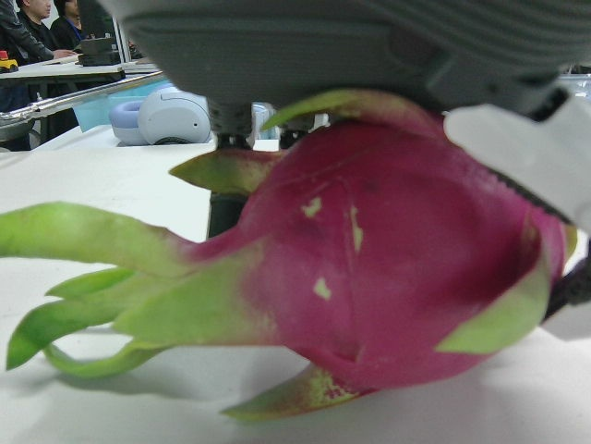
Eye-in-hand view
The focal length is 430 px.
The distance from the camera to the surface at <173, 154> is 465 mm.
The image puts the surface at <177, 311> at a depth of 106 mm.
Checking the surface at <500, 92> against the surface at <57, 173>, the one with less depth is the surface at <500, 92>.
The vector from the surface at <57, 173> to the surface at <173, 154> has a length of 115 mm.
When the surface at <352, 165> and the surface at <544, 80> are compared by camera distance, the farther is the surface at <352, 165>.
